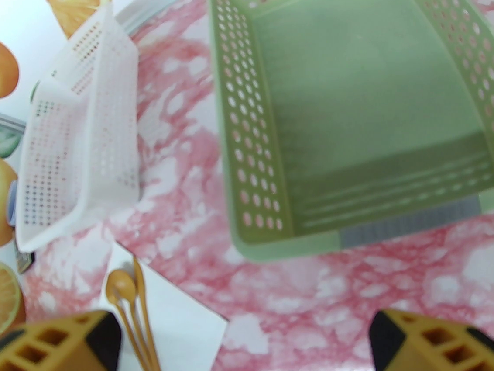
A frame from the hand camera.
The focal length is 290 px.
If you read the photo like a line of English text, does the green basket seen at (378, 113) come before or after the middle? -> After.
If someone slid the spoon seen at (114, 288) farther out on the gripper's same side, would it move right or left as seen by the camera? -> Left.
